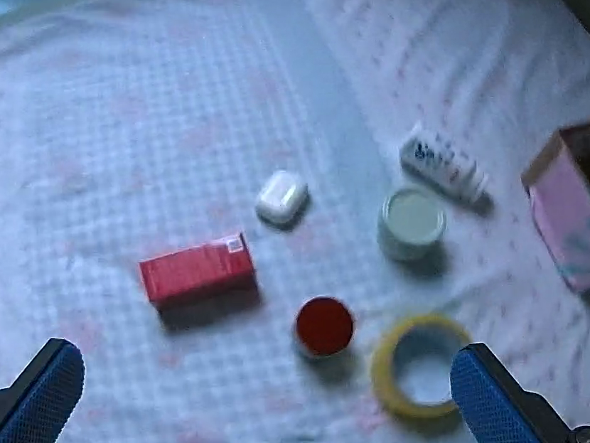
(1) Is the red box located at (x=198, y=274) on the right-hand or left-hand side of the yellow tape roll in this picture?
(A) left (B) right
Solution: A
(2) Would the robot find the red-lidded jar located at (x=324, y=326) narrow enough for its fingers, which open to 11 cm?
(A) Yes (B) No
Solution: A
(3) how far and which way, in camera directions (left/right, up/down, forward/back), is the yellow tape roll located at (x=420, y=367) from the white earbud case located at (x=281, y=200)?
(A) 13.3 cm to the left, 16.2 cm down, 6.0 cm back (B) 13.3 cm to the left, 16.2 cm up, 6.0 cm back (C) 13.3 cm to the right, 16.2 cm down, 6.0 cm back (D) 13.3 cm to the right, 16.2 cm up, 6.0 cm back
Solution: C
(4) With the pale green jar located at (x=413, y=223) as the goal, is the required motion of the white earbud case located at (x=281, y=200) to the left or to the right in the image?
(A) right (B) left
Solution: A
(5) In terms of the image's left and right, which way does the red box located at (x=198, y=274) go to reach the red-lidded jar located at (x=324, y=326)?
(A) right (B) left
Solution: A
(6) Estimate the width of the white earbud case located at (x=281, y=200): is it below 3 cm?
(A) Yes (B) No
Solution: B
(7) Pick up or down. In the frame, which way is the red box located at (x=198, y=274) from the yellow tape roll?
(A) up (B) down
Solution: A
